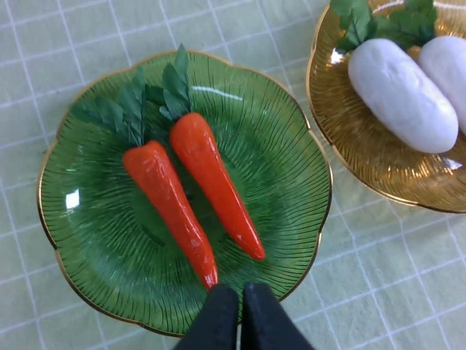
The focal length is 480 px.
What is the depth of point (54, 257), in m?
0.43
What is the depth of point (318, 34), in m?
0.46
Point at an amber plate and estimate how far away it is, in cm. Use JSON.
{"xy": [458, 181], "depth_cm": 47.1}
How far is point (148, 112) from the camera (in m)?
0.44
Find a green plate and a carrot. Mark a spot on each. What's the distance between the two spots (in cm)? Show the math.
Green plate: pixel (127, 271), depth ≈ 43.2 cm
Carrot: pixel (192, 137), depth ≈ 42.5 cm
Difference across the image ≈ 13.2 cm
Depth difference = 43.2 − 42.5 = 0.7 cm
Distance = √(difference across the image² + depth difference²) = √(13.2² + 0.7²) = 13.2 cm
